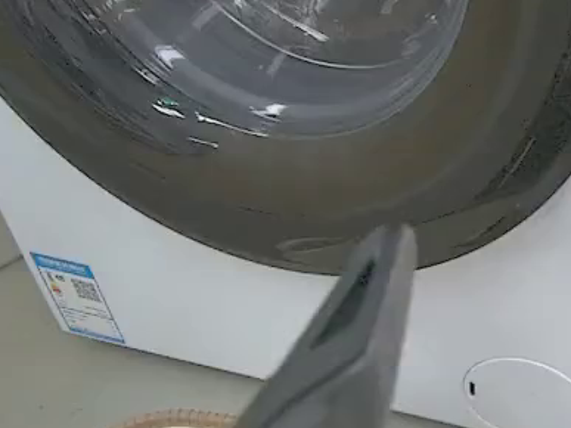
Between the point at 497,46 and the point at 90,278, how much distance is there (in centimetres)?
50.6

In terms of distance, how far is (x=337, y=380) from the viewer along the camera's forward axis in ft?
0.286

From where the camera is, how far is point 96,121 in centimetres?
58.9

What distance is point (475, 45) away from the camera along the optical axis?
39.7 centimetres

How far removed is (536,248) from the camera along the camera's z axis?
48.9 cm

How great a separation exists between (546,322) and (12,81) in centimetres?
42.5

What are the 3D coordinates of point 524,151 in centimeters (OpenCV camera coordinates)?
(13.3, -3.7, 40.0)

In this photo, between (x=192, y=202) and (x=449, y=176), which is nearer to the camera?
(x=449, y=176)

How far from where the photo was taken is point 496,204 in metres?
0.430

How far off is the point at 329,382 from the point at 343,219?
42.5 centimetres

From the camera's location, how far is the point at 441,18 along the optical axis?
45.3 centimetres

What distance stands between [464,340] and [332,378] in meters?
0.522

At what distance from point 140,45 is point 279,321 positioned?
25.5cm

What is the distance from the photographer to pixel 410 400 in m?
0.667

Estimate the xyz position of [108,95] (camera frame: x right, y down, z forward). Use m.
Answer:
(-0.120, -0.085, 0.582)

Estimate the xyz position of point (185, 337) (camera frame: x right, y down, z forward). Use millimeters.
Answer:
(-90, 118, 766)

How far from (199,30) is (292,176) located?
142mm

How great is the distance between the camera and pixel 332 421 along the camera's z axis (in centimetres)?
8.4

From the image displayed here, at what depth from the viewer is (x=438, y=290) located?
56.1 cm
